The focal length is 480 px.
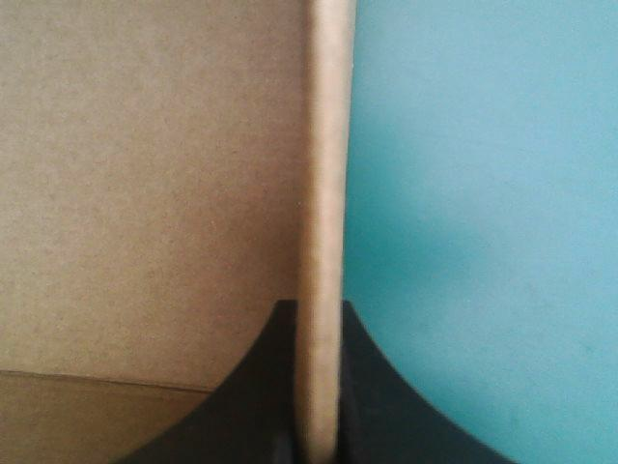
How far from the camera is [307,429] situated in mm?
72

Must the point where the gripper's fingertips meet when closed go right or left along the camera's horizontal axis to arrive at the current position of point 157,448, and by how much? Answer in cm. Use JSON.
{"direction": "left", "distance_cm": 2.1}

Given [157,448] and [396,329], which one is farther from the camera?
[396,329]

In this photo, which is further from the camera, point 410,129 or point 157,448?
point 410,129

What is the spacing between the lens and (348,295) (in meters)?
0.173

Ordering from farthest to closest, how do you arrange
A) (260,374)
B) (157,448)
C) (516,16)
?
(516,16) → (260,374) → (157,448)

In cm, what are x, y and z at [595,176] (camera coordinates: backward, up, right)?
(-15.8, 1.1, 9.4)

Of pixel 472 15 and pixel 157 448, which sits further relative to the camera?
pixel 472 15

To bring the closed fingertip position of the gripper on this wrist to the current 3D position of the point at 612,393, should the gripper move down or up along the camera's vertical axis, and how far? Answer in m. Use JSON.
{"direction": "down", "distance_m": 0.033}

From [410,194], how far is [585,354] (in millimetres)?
82

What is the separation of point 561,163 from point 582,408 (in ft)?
0.287

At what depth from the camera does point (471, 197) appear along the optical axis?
163 mm

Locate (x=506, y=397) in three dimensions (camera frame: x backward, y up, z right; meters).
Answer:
(-0.173, -0.068, 0.071)

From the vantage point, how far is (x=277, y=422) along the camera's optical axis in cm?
6.9

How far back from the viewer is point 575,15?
15.1 cm

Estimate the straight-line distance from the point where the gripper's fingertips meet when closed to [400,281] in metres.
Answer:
0.058

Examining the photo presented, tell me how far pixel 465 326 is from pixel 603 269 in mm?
49

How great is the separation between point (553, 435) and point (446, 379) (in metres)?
0.043

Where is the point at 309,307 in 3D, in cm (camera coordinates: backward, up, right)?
(-7.1, -1.5, 0.0)

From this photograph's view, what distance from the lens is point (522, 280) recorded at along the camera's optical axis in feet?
0.544

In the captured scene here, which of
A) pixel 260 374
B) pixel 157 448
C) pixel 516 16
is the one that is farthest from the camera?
pixel 516 16

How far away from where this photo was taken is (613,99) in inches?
6.05

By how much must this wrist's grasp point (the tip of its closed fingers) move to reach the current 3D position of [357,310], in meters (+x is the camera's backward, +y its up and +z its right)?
(-0.052, -0.005, 0.017)

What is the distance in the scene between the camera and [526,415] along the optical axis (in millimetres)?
173

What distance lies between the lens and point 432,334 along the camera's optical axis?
0.565ft
